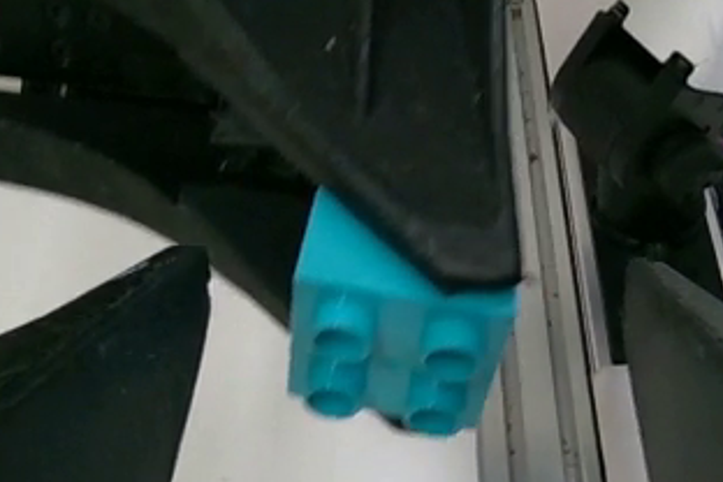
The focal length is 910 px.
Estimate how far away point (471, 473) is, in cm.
47.7
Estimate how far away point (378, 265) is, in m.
0.13
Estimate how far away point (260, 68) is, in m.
0.14
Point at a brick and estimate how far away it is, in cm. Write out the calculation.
Position in the image: (402, 325)
Endpoints: (293, 292), (499, 361)
Span in pixels = √((499 - 293)² + (361 - 292)²) = 217 px
Physical span ≈ 3.1 cm
Distance from the camera = focal length · physical span / span in pixels = 910 · 3.1 / 217 = 13.0 cm
